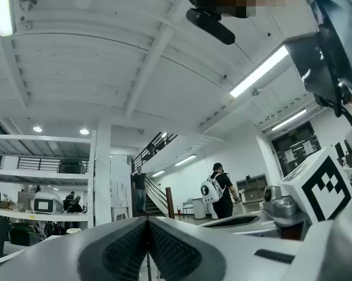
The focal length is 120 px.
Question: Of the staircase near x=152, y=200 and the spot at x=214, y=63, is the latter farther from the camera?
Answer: nope

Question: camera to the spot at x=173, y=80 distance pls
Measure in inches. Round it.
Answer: 77 in

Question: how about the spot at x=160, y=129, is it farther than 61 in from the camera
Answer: yep

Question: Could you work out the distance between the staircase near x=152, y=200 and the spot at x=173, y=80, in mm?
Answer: 4452 mm

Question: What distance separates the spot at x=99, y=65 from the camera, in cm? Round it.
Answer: 134 cm

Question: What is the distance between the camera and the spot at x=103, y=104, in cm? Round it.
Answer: 194 cm

